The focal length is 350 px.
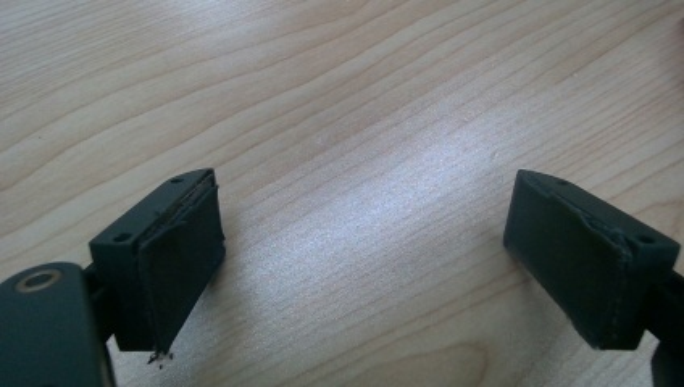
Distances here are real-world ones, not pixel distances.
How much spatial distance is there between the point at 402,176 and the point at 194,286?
6.7 centimetres

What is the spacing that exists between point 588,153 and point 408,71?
0.219 feet

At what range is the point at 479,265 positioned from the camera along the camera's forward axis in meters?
0.10

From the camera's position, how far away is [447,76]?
0.422ft

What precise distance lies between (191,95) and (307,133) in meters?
0.04

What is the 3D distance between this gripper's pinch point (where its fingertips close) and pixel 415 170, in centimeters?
1.6

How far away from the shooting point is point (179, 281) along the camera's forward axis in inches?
2.85

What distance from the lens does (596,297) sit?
0.07 m

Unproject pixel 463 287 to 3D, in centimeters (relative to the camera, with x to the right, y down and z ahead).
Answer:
(3.4, 2.6, 9.7)

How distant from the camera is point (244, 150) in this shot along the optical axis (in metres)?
0.11

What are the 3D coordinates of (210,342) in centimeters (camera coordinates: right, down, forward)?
(-3.4, 3.8, 8.9)

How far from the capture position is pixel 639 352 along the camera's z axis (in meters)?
0.09

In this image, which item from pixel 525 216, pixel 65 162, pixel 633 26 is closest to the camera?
pixel 525 216

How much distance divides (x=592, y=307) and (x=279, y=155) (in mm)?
89

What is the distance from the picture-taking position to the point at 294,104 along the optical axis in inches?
4.80

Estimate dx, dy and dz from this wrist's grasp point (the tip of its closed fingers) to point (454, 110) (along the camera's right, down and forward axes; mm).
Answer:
(29, -31, 11)

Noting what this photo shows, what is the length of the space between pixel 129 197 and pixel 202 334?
48mm

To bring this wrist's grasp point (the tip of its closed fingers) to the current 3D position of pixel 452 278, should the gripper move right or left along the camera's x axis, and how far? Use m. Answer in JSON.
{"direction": "right", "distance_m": 0.021}

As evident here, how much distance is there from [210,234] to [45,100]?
0.09m

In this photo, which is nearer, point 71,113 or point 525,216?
point 525,216

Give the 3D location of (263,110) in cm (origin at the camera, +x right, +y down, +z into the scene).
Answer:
(-2.7, -2.9, 12.0)

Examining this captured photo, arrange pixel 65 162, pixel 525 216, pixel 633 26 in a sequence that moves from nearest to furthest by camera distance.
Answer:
1. pixel 525 216
2. pixel 65 162
3. pixel 633 26

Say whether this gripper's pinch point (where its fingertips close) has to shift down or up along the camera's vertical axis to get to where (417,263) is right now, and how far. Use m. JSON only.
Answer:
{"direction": "down", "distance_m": 0.018}

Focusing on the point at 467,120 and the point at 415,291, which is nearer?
the point at 415,291

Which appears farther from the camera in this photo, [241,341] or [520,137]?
[520,137]

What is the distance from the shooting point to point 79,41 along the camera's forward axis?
132mm

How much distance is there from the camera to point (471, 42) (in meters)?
0.14
